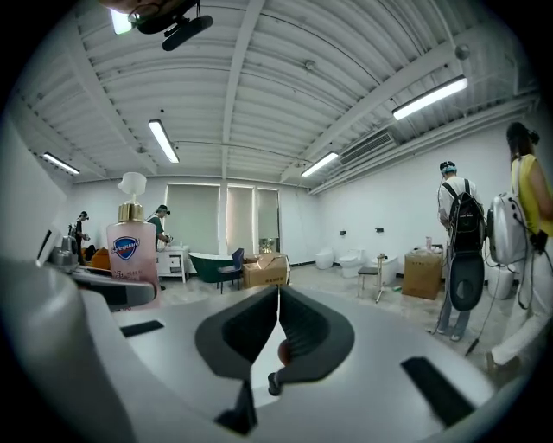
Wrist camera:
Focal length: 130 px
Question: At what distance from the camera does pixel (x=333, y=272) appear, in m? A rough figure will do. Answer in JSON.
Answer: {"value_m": 3.5}

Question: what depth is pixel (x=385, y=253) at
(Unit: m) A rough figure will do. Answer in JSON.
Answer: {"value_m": 2.7}

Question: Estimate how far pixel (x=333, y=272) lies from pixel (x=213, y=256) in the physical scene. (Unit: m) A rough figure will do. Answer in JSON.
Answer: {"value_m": 3.3}

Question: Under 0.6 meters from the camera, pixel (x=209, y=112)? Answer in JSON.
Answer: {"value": false}

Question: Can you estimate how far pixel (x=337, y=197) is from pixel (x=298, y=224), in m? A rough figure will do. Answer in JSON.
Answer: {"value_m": 1.6}

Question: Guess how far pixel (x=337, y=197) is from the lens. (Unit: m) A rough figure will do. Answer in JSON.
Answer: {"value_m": 4.2}

